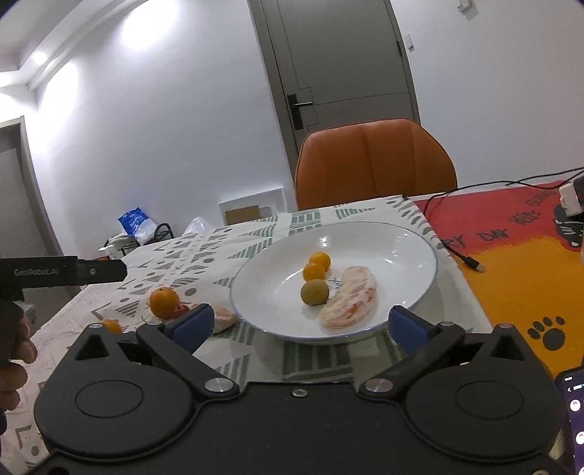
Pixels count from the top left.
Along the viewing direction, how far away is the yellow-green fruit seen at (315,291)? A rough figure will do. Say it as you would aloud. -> twenty-six centimetres
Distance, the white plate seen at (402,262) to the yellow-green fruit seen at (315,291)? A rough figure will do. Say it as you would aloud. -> ten centimetres
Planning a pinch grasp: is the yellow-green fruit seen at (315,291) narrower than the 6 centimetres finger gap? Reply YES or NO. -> YES
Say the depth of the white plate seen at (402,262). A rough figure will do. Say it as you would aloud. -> twenty-seven centimetres
